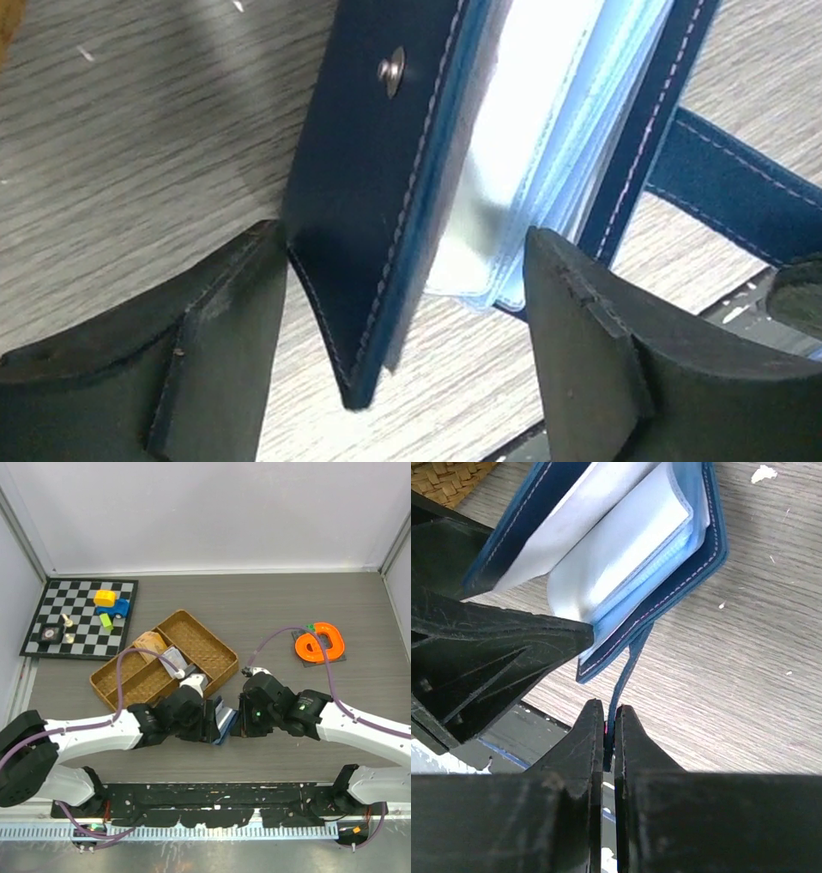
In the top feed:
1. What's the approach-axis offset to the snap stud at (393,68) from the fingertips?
0.008 m
